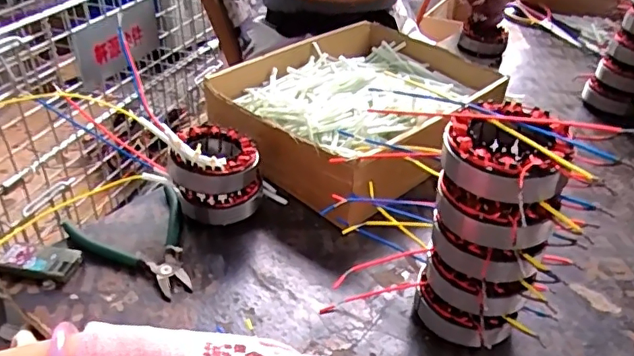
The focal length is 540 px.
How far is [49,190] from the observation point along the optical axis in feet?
3.389

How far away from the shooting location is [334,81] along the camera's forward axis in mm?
653

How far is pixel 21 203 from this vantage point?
3.187 ft

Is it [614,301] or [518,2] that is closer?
[614,301]

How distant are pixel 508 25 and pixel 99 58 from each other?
2.646 ft

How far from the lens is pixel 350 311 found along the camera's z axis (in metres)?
0.481

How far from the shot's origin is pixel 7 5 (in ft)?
5.902

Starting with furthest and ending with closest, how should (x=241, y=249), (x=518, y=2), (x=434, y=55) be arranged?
(x=518, y=2), (x=434, y=55), (x=241, y=249)

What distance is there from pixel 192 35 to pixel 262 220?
0.952 m

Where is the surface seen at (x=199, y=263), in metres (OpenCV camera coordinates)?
(-0.112, 0.082, 0.515)

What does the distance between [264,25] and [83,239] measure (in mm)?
759

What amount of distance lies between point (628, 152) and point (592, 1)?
0.510 meters

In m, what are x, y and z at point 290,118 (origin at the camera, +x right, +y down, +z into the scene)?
(-0.029, -0.065, 0.588)

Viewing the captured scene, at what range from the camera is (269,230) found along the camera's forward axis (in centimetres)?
55.9

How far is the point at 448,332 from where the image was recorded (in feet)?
1.467

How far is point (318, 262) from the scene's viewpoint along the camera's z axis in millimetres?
529

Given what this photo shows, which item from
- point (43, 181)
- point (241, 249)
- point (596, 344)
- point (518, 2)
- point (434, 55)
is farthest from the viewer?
point (518, 2)

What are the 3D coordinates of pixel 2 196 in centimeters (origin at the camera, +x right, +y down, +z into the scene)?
(-55.0, 3.2, 94.3)

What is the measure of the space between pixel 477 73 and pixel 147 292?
0.512 m

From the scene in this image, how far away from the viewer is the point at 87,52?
3.451 ft

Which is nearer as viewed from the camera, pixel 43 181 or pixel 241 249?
pixel 241 249

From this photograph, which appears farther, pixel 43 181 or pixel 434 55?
pixel 43 181

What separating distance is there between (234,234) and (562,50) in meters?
0.778
